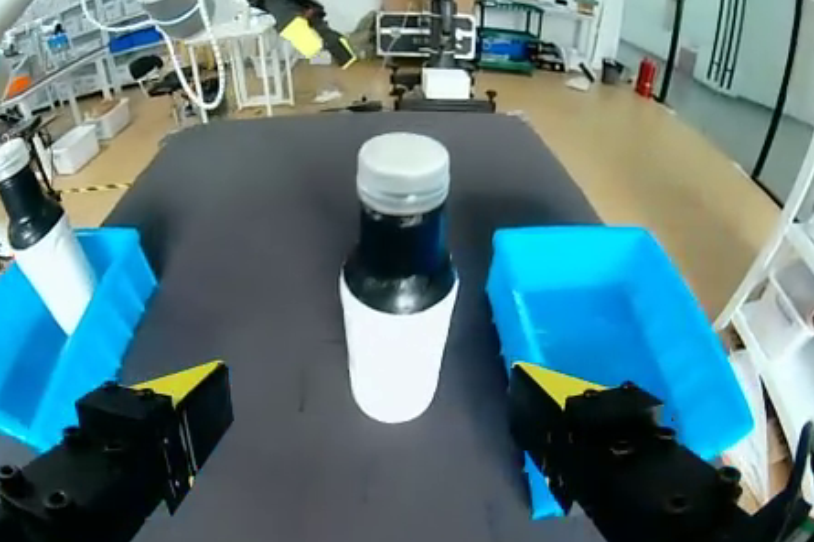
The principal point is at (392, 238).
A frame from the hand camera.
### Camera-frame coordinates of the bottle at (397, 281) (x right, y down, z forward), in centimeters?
(0.5, 2.2, 18.4)

